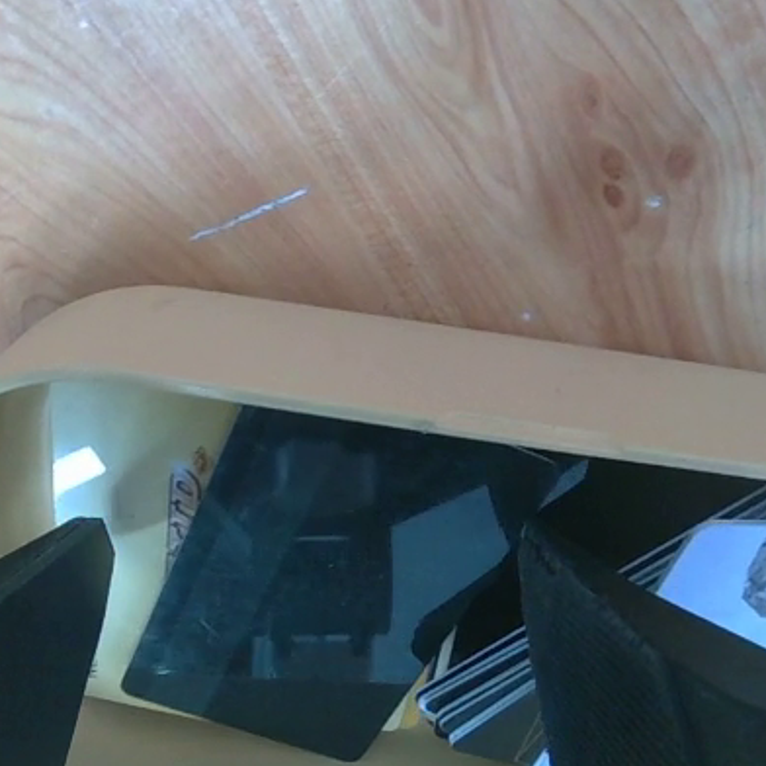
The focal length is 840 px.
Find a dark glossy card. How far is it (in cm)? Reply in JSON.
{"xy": [360, 518], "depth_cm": 14.8}
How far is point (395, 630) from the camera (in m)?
0.159
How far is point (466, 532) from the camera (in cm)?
14.7
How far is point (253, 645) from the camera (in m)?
0.165
